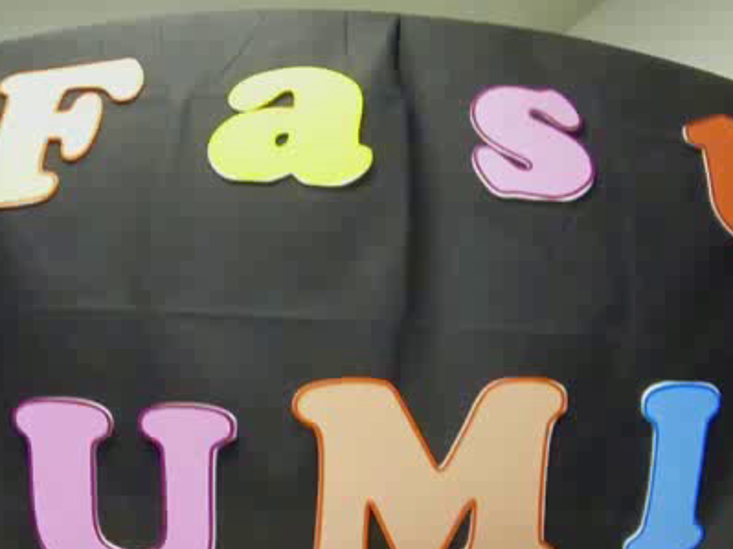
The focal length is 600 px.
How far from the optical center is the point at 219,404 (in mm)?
671

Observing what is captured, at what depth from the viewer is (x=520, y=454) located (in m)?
0.68

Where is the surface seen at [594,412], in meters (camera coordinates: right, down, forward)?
(0.306, 0.190, 0.719)

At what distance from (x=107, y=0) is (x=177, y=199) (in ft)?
2.29

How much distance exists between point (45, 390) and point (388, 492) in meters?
0.46

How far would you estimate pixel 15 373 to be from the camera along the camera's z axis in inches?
25.59

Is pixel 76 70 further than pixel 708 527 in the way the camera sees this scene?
Yes

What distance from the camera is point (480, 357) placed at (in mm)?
725

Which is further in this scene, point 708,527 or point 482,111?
point 482,111

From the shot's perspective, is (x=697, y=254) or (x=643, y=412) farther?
(x=697, y=254)

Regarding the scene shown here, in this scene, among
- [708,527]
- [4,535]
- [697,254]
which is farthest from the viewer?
[697,254]

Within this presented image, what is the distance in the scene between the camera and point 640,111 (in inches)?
36.68

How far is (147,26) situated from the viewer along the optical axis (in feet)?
2.90

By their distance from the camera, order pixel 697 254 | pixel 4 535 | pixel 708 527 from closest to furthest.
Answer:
pixel 4 535 < pixel 708 527 < pixel 697 254

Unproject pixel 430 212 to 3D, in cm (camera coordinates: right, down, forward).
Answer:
(8.8, -9.9, 79.7)

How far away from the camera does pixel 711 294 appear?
0.81 m

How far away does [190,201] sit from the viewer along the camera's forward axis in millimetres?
762

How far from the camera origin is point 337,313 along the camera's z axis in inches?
28.80

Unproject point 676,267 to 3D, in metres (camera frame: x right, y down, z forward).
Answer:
(0.473, -0.039, 0.814)

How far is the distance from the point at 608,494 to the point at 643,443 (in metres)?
0.10

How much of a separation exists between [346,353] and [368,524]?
23.8cm

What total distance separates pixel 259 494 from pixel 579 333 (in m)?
0.48

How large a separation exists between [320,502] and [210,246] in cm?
39.0
